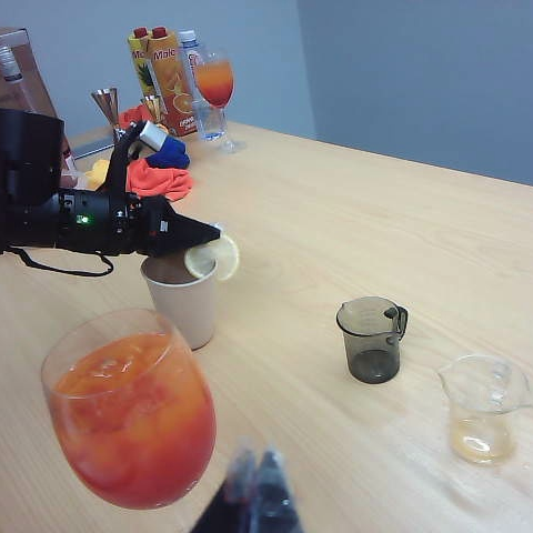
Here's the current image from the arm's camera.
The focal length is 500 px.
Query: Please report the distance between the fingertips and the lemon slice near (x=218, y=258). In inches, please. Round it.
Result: 18 in
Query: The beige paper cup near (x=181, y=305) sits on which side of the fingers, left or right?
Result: left
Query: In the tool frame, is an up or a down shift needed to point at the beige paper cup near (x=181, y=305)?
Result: down
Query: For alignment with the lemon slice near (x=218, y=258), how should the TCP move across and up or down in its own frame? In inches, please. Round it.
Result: left: 4 in, down: 8 in
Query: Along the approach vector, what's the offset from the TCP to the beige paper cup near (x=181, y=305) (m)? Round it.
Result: 0.35 m
